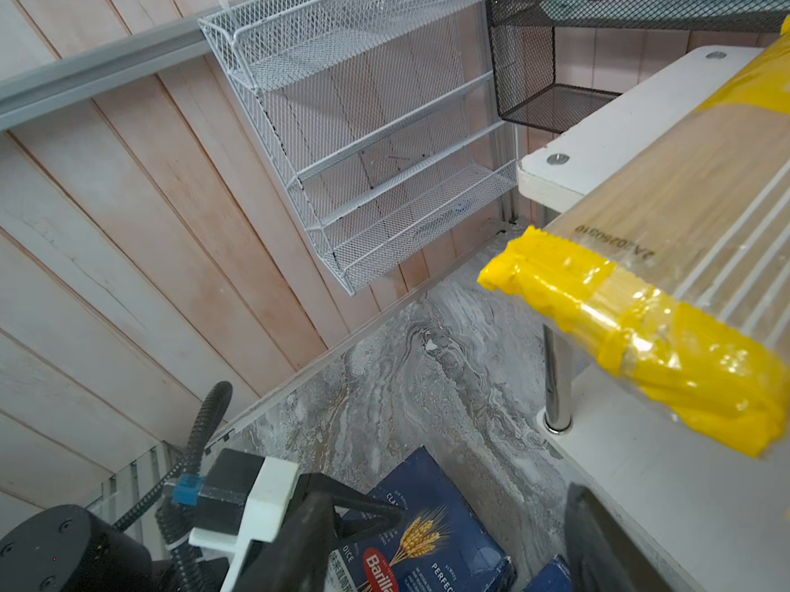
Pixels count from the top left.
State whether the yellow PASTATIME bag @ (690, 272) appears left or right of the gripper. My answer: right.
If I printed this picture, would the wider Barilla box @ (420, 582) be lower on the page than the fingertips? Yes.
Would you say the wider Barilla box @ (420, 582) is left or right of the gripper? Going by the photo, left.
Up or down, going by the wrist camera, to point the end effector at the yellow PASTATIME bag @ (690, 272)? Go up to aim at the yellow PASTATIME bag @ (690, 272).
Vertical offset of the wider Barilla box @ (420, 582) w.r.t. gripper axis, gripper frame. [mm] Target offset 270 millimeters down.
